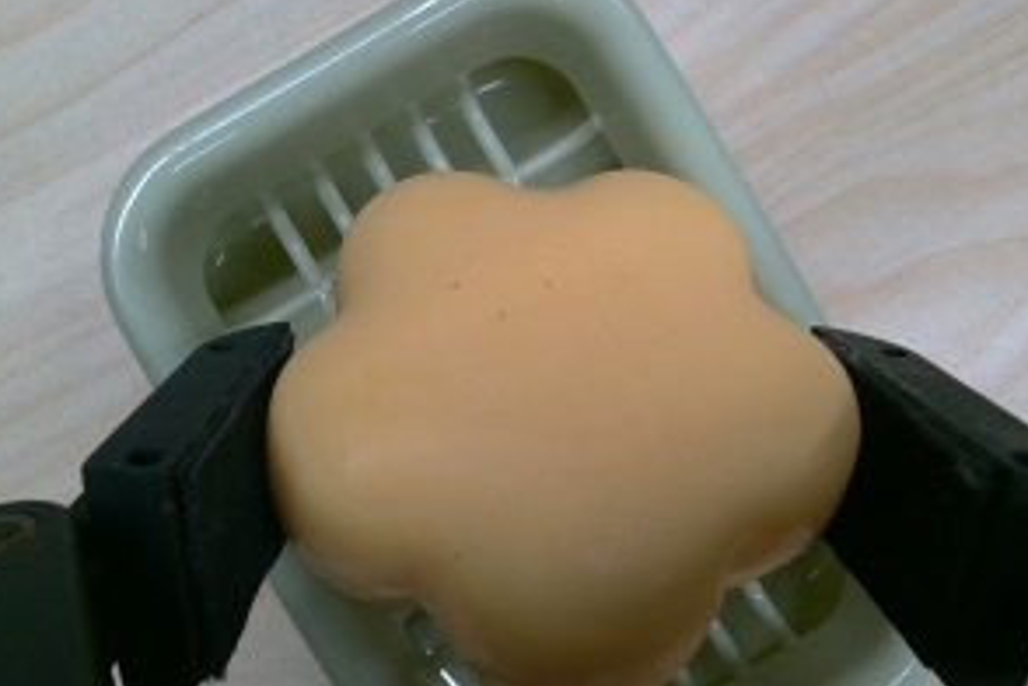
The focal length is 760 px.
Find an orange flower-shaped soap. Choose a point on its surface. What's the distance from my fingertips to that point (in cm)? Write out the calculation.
Where the fingertips would meet: pixel (564, 391), depth ≈ 11.2 cm
Orange flower-shaped soap: pixel (564, 421), depth ≈ 7.1 cm
Forward = object depth - fingertip depth = 7.1 - 11.2 = -4.1 cm
Right of the fingertips ≈ -0.4 cm
Down from the fingertips ≈ 0.2 cm
Distance = sqrt(forward^2 + right^2 + down^2) = sqrt((-4.1)^2 + (-0.4)^2 + 0.2^2) = 4.1 cm
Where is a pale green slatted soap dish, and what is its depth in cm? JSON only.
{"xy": [505, 75], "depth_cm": 12.1}
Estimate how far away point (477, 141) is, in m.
0.12
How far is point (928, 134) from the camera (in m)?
0.14
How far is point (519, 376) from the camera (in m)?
0.07
